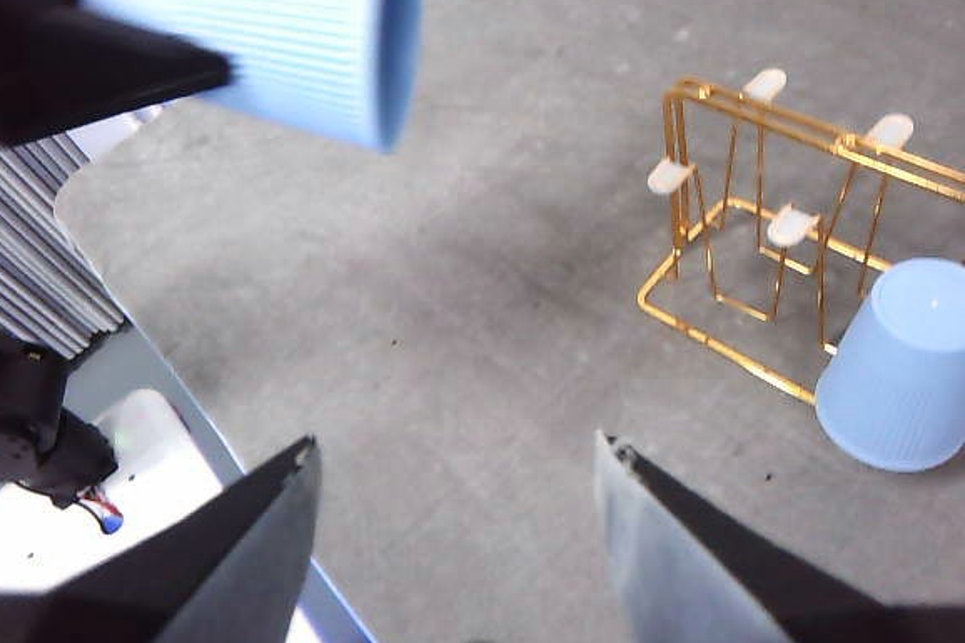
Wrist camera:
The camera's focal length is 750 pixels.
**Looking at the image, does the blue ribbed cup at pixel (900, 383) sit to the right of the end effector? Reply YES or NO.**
YES

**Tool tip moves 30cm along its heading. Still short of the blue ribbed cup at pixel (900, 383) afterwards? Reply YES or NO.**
NO

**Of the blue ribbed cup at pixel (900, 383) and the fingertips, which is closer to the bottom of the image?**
the fingertips

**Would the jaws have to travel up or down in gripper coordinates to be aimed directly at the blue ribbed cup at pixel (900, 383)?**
down

